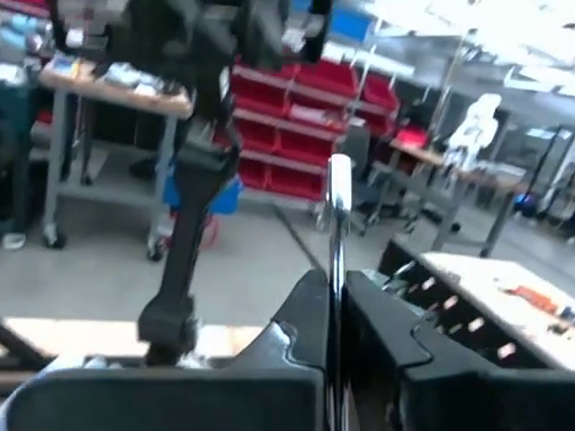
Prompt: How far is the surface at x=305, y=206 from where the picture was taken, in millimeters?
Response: 4115

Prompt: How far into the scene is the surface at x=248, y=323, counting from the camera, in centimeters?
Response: 216.1

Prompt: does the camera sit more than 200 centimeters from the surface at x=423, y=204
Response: Yes.

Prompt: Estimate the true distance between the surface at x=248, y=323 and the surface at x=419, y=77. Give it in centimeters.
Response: 360.4

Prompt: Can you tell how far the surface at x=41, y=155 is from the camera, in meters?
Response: 2.479

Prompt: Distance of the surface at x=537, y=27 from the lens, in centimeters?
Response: 436.7

